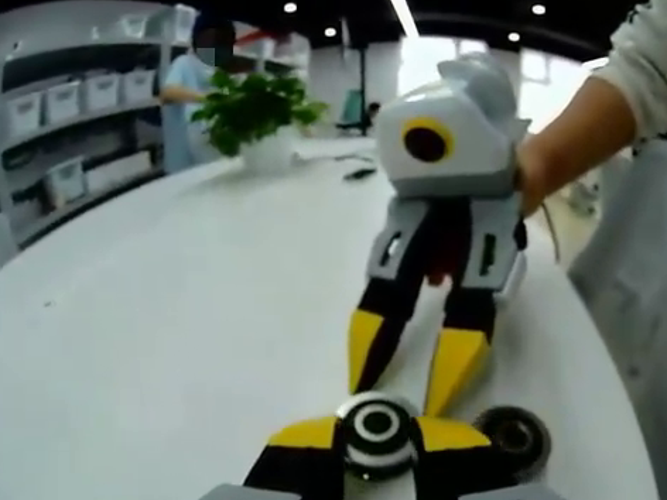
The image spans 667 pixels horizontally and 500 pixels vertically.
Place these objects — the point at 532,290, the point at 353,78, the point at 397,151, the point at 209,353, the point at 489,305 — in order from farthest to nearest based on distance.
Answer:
the point at 353,78 > the point at 532,290 > the point at 209,353 > the point at 397,151 > the point at 489,305

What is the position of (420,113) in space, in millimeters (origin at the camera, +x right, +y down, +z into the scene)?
(42, -70, 137)

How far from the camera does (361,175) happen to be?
655 mm

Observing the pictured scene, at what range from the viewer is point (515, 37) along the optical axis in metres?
3.416

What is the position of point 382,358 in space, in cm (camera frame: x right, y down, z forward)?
(2.6, 6.0, 15.8)

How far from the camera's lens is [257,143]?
737 mm

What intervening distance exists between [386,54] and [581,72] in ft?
11.577

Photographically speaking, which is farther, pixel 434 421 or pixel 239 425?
pixel 239 425

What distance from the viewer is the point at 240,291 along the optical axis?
26.1 cm

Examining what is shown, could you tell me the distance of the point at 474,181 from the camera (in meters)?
0.152

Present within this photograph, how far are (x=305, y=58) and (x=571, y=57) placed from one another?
4.546 m

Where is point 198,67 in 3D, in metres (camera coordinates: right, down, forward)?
(-0.773, -1.014, 1.320)

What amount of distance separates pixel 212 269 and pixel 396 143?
0.771 ft

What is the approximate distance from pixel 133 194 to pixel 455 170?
1.047 meters

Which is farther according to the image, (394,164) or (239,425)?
(394,164)

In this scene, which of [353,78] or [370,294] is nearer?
[370,294]

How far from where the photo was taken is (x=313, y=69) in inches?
188.38

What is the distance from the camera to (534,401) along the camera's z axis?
0.418 ft

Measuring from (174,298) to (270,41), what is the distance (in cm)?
389.9

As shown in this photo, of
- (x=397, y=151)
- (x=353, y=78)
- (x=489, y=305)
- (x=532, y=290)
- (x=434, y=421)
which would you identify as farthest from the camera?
(x=353, y=78)

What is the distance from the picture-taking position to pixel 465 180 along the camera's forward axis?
154mm

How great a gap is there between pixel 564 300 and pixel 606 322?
58 mm

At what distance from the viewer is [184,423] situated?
0.445 feet
